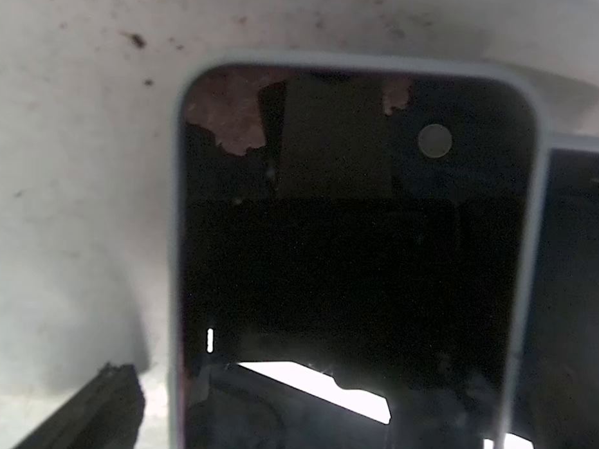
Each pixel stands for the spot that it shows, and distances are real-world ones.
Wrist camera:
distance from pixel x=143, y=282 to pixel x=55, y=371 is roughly 2.6cm
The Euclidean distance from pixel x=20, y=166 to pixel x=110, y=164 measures 1.7cm.
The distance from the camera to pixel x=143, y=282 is 10.4cm.
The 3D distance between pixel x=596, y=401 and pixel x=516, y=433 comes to 2.8cm.
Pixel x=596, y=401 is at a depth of 7.8cm.
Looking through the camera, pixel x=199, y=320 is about 9.3cm away.
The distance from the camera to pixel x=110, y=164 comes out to 9.4cm.
